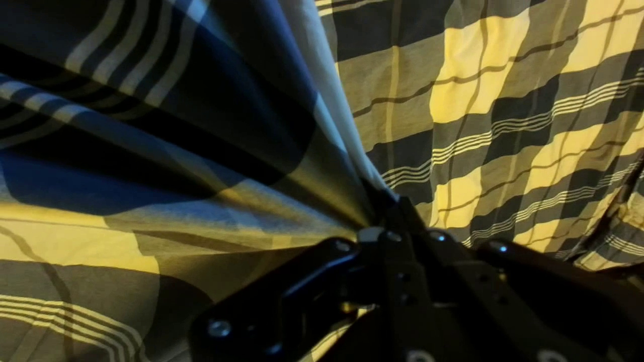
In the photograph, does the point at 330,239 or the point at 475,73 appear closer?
the point at 330,239

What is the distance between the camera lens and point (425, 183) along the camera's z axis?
0.639 meters

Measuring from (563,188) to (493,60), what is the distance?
0.539 m

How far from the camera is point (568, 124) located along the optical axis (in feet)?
2.375

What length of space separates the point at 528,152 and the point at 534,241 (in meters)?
0.417

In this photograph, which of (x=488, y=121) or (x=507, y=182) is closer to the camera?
(x=488, y=121)

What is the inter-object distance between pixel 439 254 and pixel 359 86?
37.5 centimetres

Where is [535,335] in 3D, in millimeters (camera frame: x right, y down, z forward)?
(42, 31, 74)

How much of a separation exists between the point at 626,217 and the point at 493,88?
808mm

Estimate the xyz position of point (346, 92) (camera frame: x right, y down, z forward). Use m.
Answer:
(0.028, -0.112, 0.459)

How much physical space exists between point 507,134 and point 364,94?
341mm

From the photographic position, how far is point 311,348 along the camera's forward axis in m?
0.109

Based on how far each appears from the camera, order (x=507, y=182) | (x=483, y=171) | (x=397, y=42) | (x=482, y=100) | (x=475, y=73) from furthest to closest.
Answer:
(x=507, y=182) > (x=483, y=171) > (x=482, y=100) > (x=475, y=73) > (x=397, y=42)

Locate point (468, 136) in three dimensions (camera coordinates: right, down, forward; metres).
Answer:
(0.243, -0.078, 0.626)

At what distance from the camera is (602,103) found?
726 mm

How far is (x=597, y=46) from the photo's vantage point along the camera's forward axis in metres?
0.607

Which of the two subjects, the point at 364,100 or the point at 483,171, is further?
the point at 483,171

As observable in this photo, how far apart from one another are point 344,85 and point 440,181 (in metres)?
0.311

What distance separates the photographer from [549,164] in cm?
79.7

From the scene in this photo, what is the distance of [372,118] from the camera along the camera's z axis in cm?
50.7

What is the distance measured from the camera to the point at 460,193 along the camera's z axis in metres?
0.722

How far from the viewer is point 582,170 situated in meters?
0.877

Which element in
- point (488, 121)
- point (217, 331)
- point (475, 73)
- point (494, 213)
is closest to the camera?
point (217, 331)
